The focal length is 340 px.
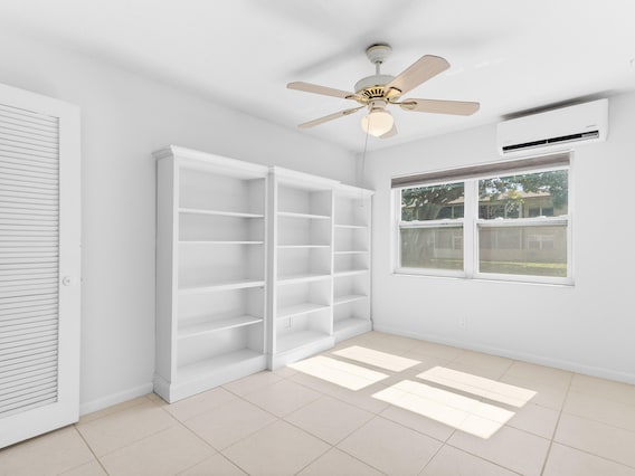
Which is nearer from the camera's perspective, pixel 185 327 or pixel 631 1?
pixel 631 1

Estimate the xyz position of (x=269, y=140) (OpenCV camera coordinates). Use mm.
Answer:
(-539, -1115, 3867)

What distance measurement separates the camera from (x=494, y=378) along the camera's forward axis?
3.17m

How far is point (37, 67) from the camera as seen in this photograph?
235cm

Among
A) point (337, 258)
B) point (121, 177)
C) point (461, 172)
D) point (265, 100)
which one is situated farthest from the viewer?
point (337, 258)

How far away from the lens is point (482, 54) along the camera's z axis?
7.97 ft

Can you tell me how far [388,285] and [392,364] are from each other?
1.37 meters

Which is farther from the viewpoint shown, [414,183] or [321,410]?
[414,183]

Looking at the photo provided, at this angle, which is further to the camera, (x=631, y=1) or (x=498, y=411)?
(x=498, y=411)

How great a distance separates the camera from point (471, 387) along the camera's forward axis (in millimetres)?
2988

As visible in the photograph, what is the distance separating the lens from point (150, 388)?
113 inches

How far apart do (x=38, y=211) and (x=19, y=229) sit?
0.50 ft

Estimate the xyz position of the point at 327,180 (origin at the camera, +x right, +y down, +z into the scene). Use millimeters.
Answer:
(114, -673, 3960)

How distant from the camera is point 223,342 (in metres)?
3.42

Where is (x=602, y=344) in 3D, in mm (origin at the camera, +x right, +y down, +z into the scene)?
(2682, 1006, 3163)

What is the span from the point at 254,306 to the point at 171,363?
98 cm

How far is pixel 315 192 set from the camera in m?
4.31

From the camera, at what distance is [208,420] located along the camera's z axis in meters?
2.45

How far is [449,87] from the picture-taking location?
2.94m

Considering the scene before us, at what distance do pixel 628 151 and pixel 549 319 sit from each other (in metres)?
1.72

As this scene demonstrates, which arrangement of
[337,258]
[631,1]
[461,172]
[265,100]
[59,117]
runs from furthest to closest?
[337,258] > [461,172] > [265,100] > [59,117] > [631,1]

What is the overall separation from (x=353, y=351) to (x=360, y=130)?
8.73ft

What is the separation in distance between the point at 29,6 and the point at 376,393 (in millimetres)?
3572
